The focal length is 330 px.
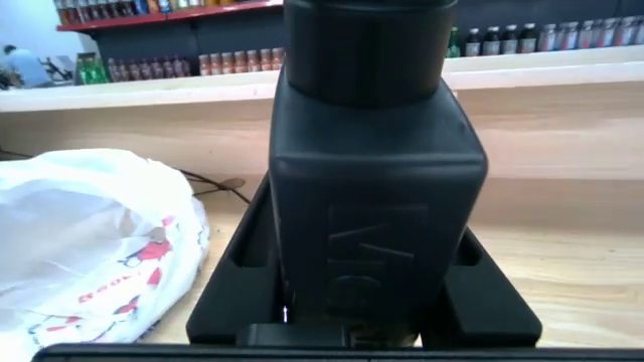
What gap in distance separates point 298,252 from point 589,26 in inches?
74.69

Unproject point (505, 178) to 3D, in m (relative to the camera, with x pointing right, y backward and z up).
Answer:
(0.274, -0.487, 0.005)

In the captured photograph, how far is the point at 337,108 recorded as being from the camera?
6.1 cm

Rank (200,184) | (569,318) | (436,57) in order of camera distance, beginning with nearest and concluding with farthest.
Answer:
(436,57), (569,318), (200,184)

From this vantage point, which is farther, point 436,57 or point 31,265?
point 31,265

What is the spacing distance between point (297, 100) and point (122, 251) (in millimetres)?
447

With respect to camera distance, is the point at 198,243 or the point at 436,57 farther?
the point at 198,243

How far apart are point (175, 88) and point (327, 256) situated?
463mm

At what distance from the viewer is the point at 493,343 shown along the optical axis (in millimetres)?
64

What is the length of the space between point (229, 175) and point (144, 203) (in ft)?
0.67

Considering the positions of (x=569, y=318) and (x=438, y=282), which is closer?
(x=438, y=282)

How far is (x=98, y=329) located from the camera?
0.27 m

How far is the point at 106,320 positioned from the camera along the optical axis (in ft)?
0.90

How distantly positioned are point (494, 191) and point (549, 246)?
122mm

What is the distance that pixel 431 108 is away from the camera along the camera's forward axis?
6.1cm

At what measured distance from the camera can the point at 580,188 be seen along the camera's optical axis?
1.450 feet

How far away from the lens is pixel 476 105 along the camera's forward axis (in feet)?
1.47

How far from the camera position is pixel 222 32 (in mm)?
1924

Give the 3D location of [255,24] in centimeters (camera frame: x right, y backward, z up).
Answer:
(-37.8, -188.2, 90.4)

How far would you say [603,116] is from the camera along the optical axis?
16.20 inches

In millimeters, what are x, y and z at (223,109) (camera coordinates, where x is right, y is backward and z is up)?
(-164, -556, 123)

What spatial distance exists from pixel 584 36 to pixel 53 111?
1896mm

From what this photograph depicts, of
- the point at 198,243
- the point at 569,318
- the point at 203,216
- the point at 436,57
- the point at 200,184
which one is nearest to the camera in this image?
the point at 436,57
